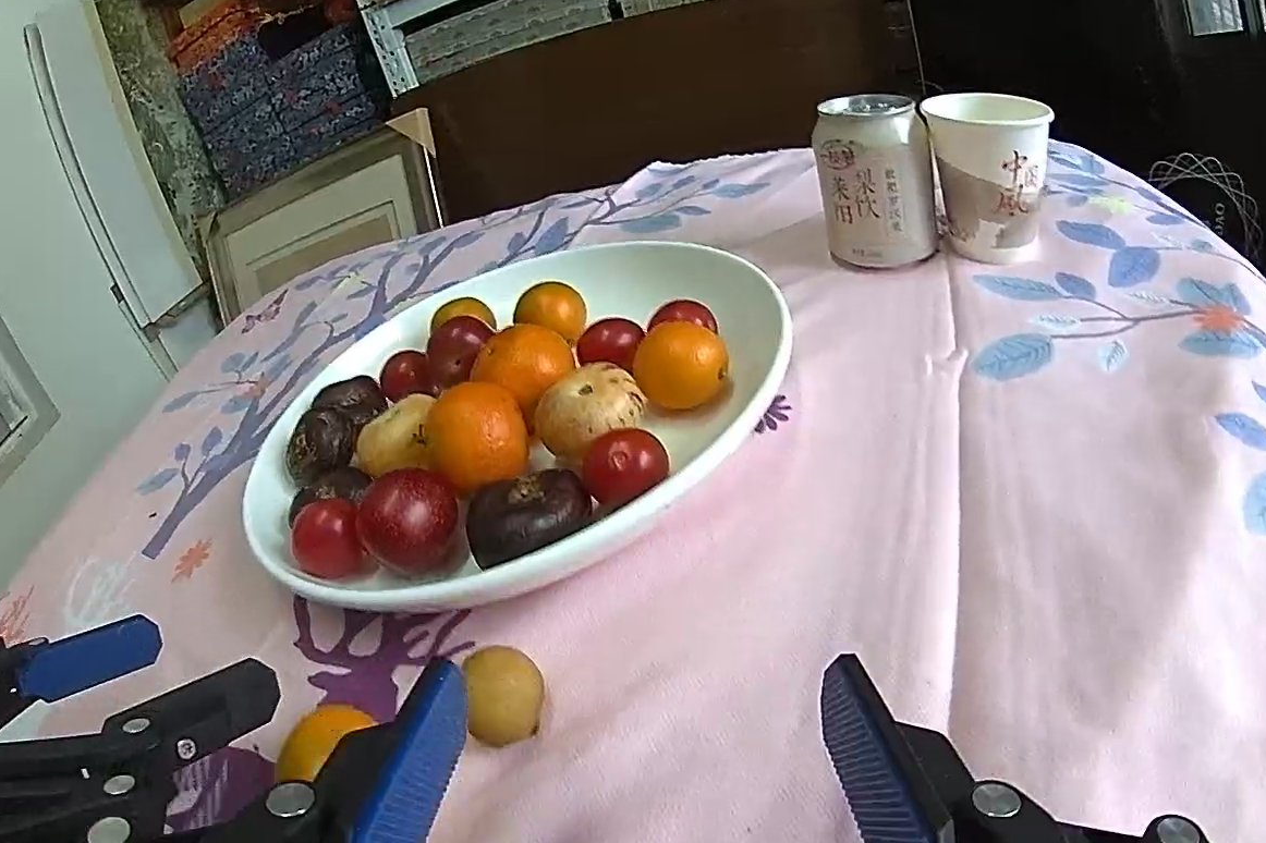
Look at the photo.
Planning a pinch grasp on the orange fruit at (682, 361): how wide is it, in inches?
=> about 1.4 inches
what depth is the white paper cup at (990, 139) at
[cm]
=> about 26.0 centimetres
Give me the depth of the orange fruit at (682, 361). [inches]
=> about 9.9 inches
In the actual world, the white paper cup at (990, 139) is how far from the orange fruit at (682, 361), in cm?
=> about 19.4 centimetres
